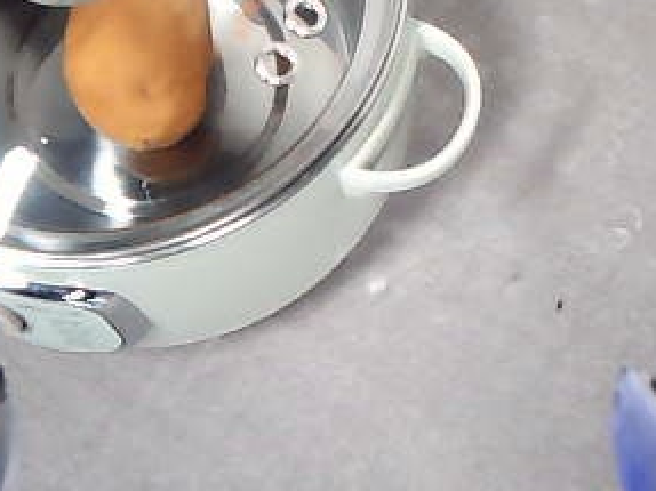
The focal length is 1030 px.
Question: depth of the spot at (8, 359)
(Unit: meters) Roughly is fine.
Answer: Somewhere near 0.49 meters.

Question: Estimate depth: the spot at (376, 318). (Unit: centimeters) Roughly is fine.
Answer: About 49 centimeters from the camera.

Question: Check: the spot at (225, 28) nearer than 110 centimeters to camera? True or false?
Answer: True

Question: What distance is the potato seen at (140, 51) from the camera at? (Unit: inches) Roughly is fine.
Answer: Roughly 16 inches from the viewpoint.

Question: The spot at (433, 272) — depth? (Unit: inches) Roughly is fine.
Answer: Depth: 19 inches.

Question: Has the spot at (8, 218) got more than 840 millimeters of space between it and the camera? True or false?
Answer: False

